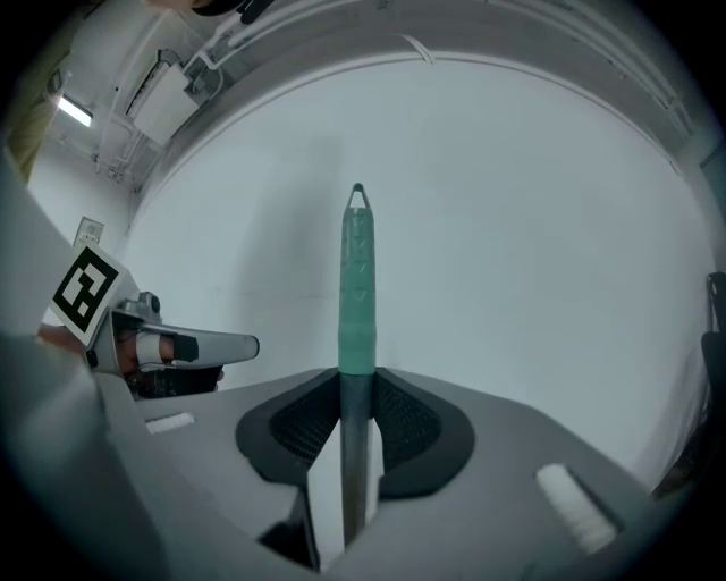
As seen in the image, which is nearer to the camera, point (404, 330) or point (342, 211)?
point (404, 330)

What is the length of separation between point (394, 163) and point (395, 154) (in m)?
0.028

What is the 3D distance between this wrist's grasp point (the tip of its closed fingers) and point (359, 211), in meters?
0.104

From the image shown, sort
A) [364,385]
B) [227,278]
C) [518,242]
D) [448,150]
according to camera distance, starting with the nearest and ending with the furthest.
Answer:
[364,385], [518,242], [448,150], [227,278]

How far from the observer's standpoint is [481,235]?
23.8 centimetres

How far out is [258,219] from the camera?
358 millimetres

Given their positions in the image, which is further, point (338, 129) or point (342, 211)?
point (338, 129)

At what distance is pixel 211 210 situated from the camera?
43.6 centimetres

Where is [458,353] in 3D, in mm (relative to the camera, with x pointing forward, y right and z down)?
(219, 138, 95)

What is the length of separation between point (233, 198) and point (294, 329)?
454 millimetres

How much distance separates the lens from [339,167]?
1.074ft

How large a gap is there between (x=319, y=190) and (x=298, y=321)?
26.9 centimetres

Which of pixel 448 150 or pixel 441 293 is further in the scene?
pixel 448 150

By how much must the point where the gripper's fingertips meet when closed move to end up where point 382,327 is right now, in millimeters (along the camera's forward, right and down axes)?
(145, 38, 7)

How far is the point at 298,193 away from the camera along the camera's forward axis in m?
0.340

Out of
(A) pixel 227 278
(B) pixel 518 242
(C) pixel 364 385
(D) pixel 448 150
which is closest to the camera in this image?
(C) pixel 364 385

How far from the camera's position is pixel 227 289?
345 mm

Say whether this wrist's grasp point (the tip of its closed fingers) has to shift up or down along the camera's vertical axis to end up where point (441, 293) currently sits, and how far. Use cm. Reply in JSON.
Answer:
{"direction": "up", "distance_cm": 4.4}

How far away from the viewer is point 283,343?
0.940 feet

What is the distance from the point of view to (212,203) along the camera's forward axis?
0.444 metres

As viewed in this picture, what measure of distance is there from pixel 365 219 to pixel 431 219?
201mm

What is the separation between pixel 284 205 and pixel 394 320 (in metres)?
0.334

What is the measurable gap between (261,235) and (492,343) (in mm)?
480

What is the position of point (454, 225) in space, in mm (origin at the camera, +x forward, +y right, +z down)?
(251, 150, -101)

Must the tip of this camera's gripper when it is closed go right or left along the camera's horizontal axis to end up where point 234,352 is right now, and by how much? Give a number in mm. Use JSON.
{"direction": "left", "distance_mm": 101}

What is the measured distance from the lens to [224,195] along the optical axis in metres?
0.431

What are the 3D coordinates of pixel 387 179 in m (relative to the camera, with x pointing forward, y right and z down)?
(0.294, 0.048, -0.205)
